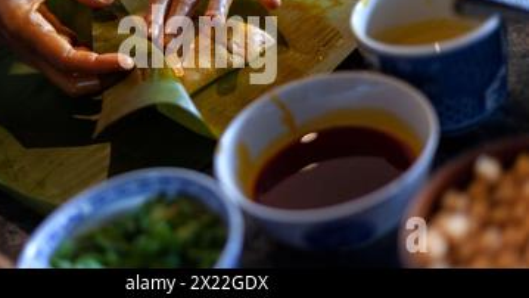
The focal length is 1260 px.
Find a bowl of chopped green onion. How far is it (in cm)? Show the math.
Position in the image: (142, 224)
Edges: (27, 242), (239, 216)
Apparent size = √((239 − 27)² + (242 − 216)²) = 214 px
True size ≈ 11.7 cm
Depth = focal length × true size / apparent size = 1260 × 11.7 / 214 = 68.9 cm
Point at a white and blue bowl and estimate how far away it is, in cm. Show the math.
Position in the image: (127, 201)
Edges: (33, 233), (227, 201)
Apparent size = √((227 − 33)² + (233 − 201)²) = 197 px
True size ≈ 10.9 cm
Depth = focal length × true size / apparent size = 1260 × 10.9 / 197 = 69.7 cm
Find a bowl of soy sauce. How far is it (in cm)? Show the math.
Position in the image: (329, 158)
Edges: (223, 188), (438, 129)
Apparent size = √((438 − 223)² + (188 − 129)²) = 223 px
True size ≈ 12.7 cm
Depth = focal length × true size / apparent size = 1260 × 12.7 / 223 = 71.8 cm
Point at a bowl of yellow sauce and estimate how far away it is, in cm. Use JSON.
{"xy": [436, 42], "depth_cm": 78.3}
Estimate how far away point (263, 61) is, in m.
0.892
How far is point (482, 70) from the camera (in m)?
0.719
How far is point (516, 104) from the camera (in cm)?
77.0
